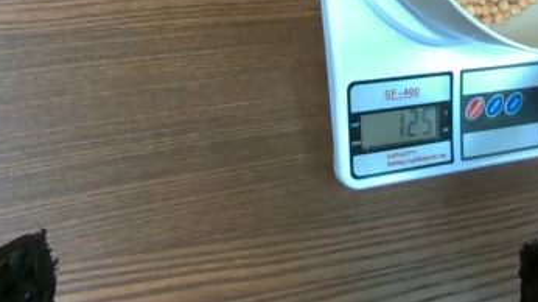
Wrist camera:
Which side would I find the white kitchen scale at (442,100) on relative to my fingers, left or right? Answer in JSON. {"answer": "right"}
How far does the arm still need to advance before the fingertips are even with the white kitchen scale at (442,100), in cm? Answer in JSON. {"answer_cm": 19.0}
